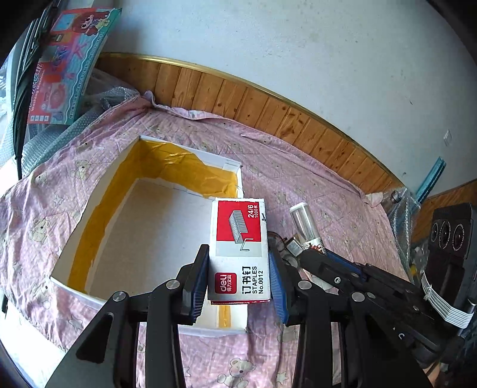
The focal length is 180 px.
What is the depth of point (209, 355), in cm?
20.8
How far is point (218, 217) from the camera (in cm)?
12.0
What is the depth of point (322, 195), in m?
0.668
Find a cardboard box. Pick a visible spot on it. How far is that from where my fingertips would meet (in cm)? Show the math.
Where the fingertips would meet: at (238, 250), depth ≈ 13.1 cm
Cardboard box: at (239, 278), depth ≈ 10.2 cm
Ahead = object depth - fingertip depth = 10.2 - 13.1 = -2.9 cm
Right of the fingertips ≈ 0.1 cm
Down from the fingertips ≈ 1.0 cm
Distance = √(ahead² + right² + down²) = √((-2.9)² + 0.1² + 1.0²) = 3.1 cm
